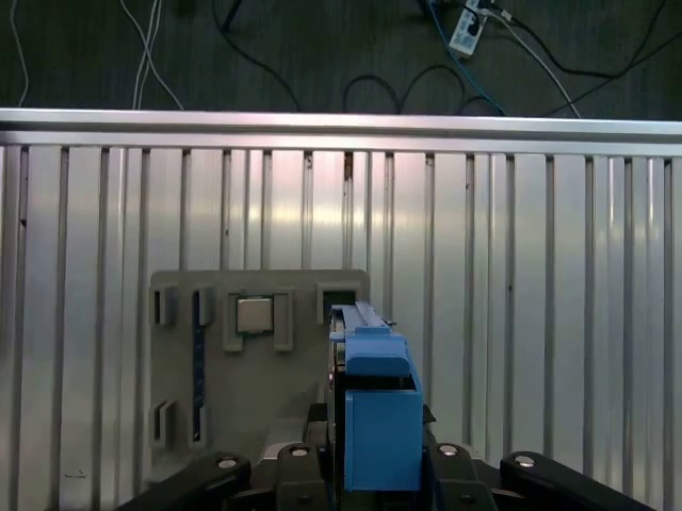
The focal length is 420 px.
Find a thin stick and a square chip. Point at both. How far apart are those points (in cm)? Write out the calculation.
Thin stick: at (197, 367), depth ≈ 39.1 cm
Square chip: at (255, 316), depth ≈ 39.5 cm
Difference across the image ≈ 7.1 cm
Depth difference = 39.5 - 39.1 = 0.4 cm
Total distance = √(difference across the image² + depth difference²) = √(7.1² + 0.4²) = 7.1 cm
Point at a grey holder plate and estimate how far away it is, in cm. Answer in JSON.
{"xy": [266, 426], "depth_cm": 40.1}
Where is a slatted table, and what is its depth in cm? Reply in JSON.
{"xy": [533, 318], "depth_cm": 41.4}
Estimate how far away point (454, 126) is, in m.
0.42
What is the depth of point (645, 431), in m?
0.41
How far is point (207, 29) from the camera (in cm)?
126.6
